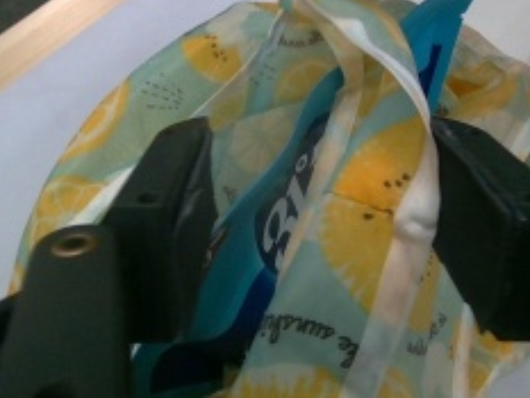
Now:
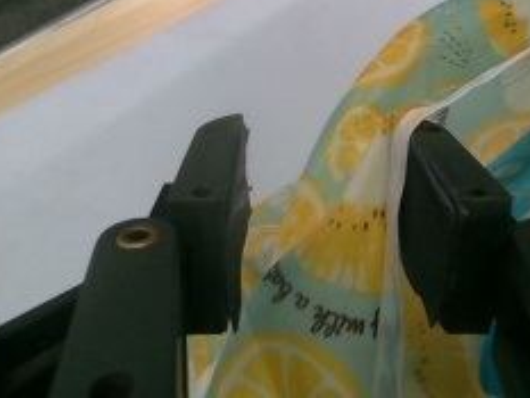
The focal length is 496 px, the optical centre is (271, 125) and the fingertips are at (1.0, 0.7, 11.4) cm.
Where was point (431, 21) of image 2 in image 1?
[137, 77]
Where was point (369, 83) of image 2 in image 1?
[70, 154]
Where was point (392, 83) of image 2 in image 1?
[93, 147]
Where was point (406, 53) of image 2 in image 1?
[104, 116]
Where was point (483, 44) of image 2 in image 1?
[194, 80]
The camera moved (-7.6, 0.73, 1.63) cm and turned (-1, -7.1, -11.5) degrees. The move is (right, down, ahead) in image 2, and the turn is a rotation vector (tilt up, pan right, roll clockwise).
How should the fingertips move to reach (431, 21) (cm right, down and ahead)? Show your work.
In image 1: (137, 77)
Lens distortion: small
With the camera's turn undone = (137, 77) rotated by (1, 7.1, 11.5) degrees = (213, 50)
Shift in x = 213 − 431 = -218 px
Pixels from centre = 213 − 271 = -58 px
Depth = (focal length × move right − pixels from centre × move ahead) ÷ shift = (496 × (-7.6) − (-58) × 1.63) ÷ (-218) = (-3769.6 − (-94.54)) ÷ (-218) = -3675.06 ÷ (-218) = 16.9 cm
Right of the camera = (x − centre x) × depth ÷ focal length = (431 − 271) × 16.9 ÷ 496 = 5.5 cm
Down from the camera = (y − centre y) × depth ÷ focal length = (21 − 125) × 16.9 ÷ 496 = -3.5 cm
Offset = (right, down, depth) − fingertips = (5.5, -3.5, 16.9) − (1.0, 0.7, 11.4) = (4.5, -4.2, 5.5) cm
Is that point where the fingertips would close? no
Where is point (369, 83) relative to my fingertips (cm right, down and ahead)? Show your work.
In image 1: (70, 154)
Lens distortion: small
With the camera's turn undone = (70, 154) rotated by (1, 7.1, 11.5) degrees = (137, 111)
Shift in x = 137 − 369 = -232 px
Pixels from centre = 137 − 271 = -134 px
Depth = (focal length × move right − pixels from centre × move ahead) ÷ shift = (496 × (-7.6) − (-134) × 1.63) ÷ (-232) = (-3769.6 − (-218.42)) ÷ (-232) = -3551.18 ÷ (-232) = 15.3 cm
Right of the camera = (x − centre x) × depth ÷ focal length = (369 − 271) × 15.3 ÷ 496 = 3.0 cm
Down from the camera = (y − centre y) × depth ÷ focal length = (83 − 125) × 15.3 ÷ 496 = -1.3 cm
Offset = (right, down, depth) − fingertips = (3.0, -1.3, 15.3) − (1.0, 0.7, 11.4) = (2.0, -2.0, 3.9) cm
Is that point where the fingertips would close? no
